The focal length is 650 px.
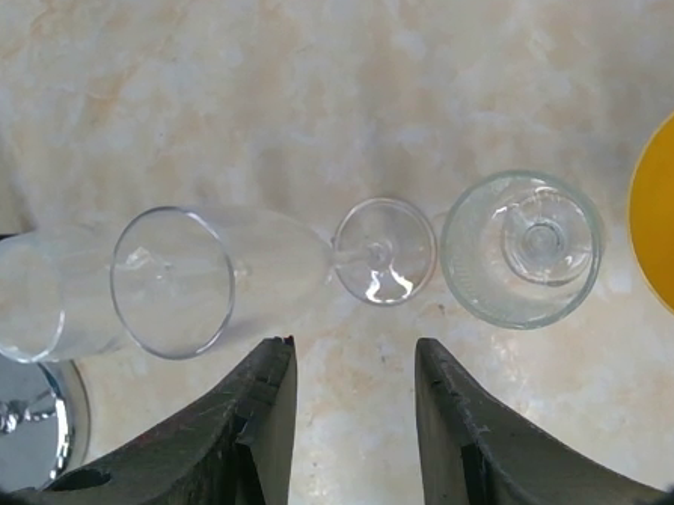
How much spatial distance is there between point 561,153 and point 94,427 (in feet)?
1.348

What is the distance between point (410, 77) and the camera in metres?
0.403

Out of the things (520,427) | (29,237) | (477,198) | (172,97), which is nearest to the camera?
(520,427)

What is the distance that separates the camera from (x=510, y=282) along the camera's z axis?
27.2 cm

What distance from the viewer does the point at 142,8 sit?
48.6 cm

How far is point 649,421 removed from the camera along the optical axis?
0.355 meters

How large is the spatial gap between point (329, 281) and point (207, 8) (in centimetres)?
21.1

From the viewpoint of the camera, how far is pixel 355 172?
1.386 feet

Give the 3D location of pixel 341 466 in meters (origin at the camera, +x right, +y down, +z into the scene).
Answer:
(0.004, 0.144, 0.438)

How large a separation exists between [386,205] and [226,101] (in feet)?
0.459

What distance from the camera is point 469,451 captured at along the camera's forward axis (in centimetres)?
8.2

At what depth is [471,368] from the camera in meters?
0.397

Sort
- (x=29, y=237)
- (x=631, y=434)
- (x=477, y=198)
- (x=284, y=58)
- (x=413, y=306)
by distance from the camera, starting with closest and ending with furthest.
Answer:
(x=477, y=198), (x=29, y=237), (x=631, y=434), (x=413, y=306), (x=284, y=58)

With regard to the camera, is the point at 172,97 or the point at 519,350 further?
the point at 172,97

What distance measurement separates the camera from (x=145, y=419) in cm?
50.7

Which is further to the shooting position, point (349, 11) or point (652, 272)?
point (349, 11)

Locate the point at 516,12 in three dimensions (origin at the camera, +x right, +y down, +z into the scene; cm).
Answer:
(10.5, -13.9, 37.5)

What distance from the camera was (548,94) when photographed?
0.370 metres

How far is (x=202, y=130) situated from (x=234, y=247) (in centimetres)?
27.0

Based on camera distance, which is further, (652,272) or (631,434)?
(631,434)

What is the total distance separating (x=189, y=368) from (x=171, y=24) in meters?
0.250

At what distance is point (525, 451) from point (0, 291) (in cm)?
28.6

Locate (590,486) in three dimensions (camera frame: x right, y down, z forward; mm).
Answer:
(28, 25, 69)
